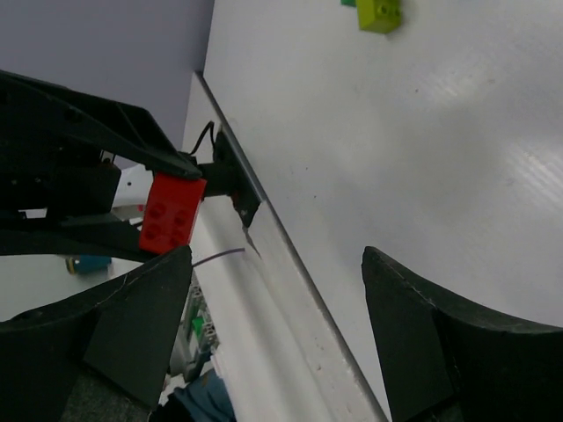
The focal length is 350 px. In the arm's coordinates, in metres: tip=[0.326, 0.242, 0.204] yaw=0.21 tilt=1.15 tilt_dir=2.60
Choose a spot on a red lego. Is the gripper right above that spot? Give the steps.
Red lego: at (174, 198)
Spot straight below the gripper: (508, 208)
Gap right in the picture ~ -0.099 m
Gap up in the picture ~ 0.011 m
Picture right, in the arm's axes = (cos(yaw), sin(yaw)) = (cos(0.21), sin(0.21)) = (0.978, 0.208)
Picture up, in the arm's axes = (-sin(yaw), cos(yaw)) = (-0.208, 0.978)
Move = gap right * picture right + gap up * picture up = -0.099 * (0.978, 0.208) + 0.011 * (-0.208, 0.978) = (-0.099, -0.010) m
Target = tip + move = (0.326, 0.242) + (-0.099, -0.010) = (0.227, 0.232) m
Distance to move = sqrt((-0.099)**2 + (-0.010)**2) = 0.100 m
Lined up (within 0.02 m)? 0.100 >= 0.02, so no
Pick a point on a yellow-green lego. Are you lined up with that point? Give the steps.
Yellow-green lego: at (378, 15)
Spot straight below the gripper: (508, 208)
Gap right in the picture ~ -0.105 m
Gap up in the picture ~ 0.149 m
Picture right, in the arm's axes = (cos(yaw), sin(yaw)) = (cos(0.21), sin(0.21)) = (0.978, 0.208)
Picture up, in the arm's axes = (-sin(yaw), cos(yaw)) = (-0.208, 0.978)
Move = gap right * picture right + gap up * picture up = -0.105 * (0.978, 0.208) + 0.149 * (-0.208, 0.978) = (-0.134, 0.124) m
Target = tip + move = (0.326, 0.242) + (-0.134, 0.124) = (0.192, 0.366) m
Distance to move = sqrt((-0.134)**2 + 0.124**2) = 0.183 m
Lined up (within 0.02 m)? 0.183 >= 0.02, so no
